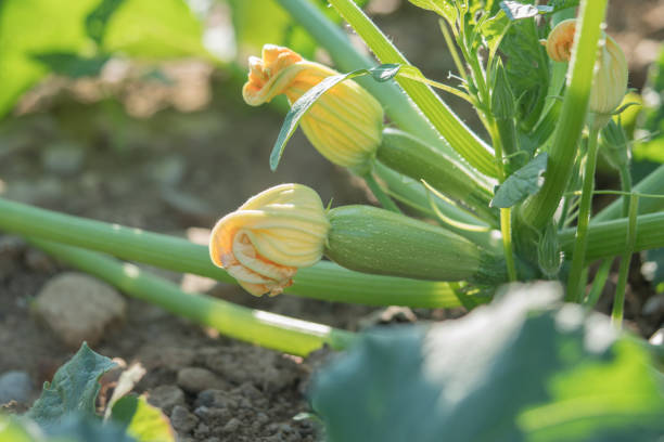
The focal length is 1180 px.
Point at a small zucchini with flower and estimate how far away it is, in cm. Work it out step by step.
Location: (342, 241)
Edges: (212, 234), (502, 260)
Span in the image = √((502 - 212)² + (260 - 234)²) = 291 px
True span ≈ 15.1 cm
Distance from the camera = focal length · true span / span in the image = 1180 · 15.1 / 291 = 61.2 cm
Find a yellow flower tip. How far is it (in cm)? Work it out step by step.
Location: (331, 112)
Edges: (251, 57), (377, 148)
Span in the image = √((377 - 251)² + (148 - 57)²) = 155 px
True span ≈ 8.5 cm
Distance from the camera = focal length · true span / span in the image = 1180 · 8.5 / 155 = 64.7 cm
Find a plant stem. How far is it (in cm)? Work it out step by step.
Location: (203, 306)
Edges: (30, 241), (343, 348)
Span in the image = √((343 - 30)² + (348 - 241)²) = 331 px
True span ≈ 21.3 cm
Distance from the camera = focal length · true span / span in the image = 1180 · 21.3 / 331 = 75.9 cm
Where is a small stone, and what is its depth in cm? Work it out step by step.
Location: (78, 308)
Edges: (35, 302), (125, 313)
Span in the image = √((125 - 35)² + (313 - 302)²) = 91 px
True span ≈ 6.2 cm
Distance from the camera = focal length · true span / span in the image = 1180 · 6.2 / 91 = 80.4 cm
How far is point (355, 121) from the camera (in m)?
0.65
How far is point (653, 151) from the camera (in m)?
0.77
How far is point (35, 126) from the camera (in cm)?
108.4
